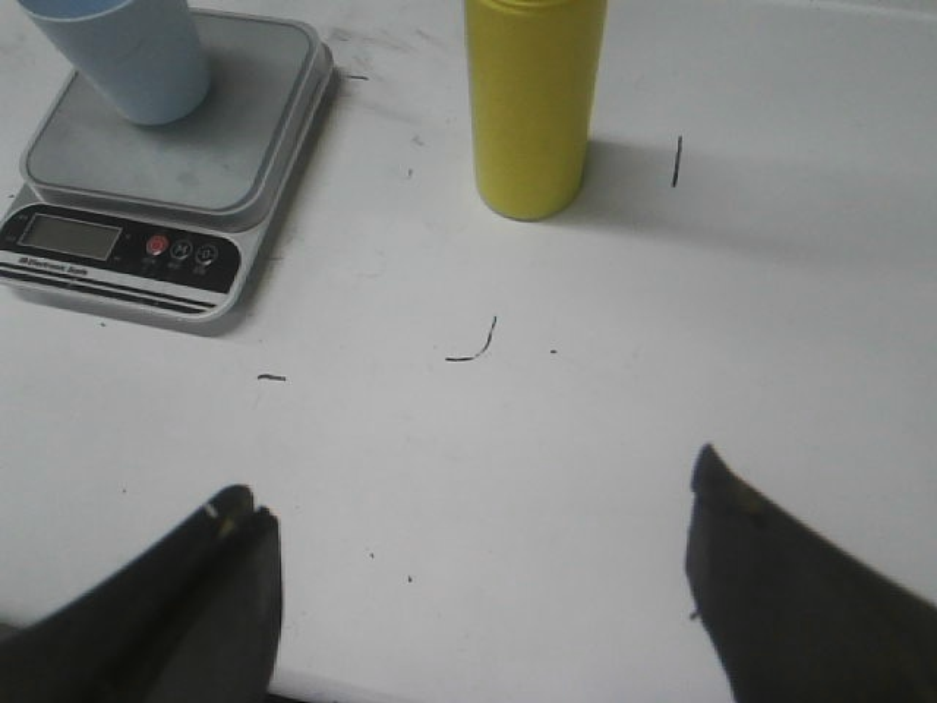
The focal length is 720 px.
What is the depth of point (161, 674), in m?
0.078
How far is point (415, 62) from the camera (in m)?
0.474
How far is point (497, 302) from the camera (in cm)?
39.4
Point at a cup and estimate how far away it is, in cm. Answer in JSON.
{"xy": [135, 50], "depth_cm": 35.2}
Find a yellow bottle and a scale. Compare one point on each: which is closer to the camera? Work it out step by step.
Yellow bottle: at (532, 47), depth: about 29.9 cm
Scale: at (138, 220), depth: about 40.0 cm
Compare the depths: 29.9 < 40.0
Closer to the camera: yellow bottle
